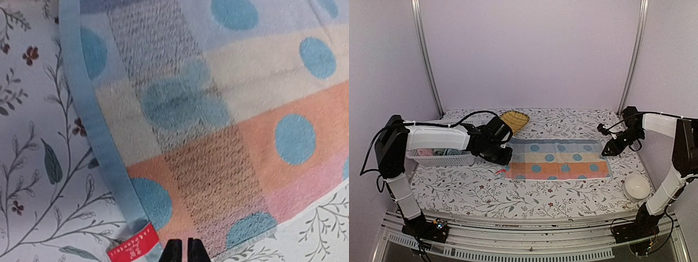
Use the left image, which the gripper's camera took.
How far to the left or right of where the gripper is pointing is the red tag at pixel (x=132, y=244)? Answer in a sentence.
The off-center distance of the red tag at pixel (x=132, y=244) from the gripper centerline is 36 millimetres left.
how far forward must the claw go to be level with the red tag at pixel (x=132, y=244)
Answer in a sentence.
Only counting the approach direction, the red tag at pixel (x=132, y=244) is forward of the fingertip plane by 30 millimetres.
